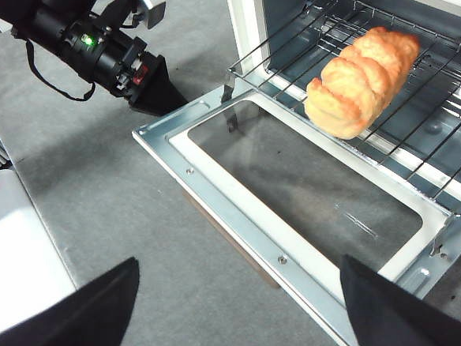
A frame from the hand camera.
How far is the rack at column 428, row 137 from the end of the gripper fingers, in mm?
304 millimetres
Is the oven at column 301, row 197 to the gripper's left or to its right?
Right
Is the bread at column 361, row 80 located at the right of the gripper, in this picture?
Yes
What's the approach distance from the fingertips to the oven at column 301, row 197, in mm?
234 millimetres
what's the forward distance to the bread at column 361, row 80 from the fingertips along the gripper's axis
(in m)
0.187 metres
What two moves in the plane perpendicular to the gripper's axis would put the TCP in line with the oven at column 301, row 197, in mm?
Right 65 millimetres, down 76 millimetres
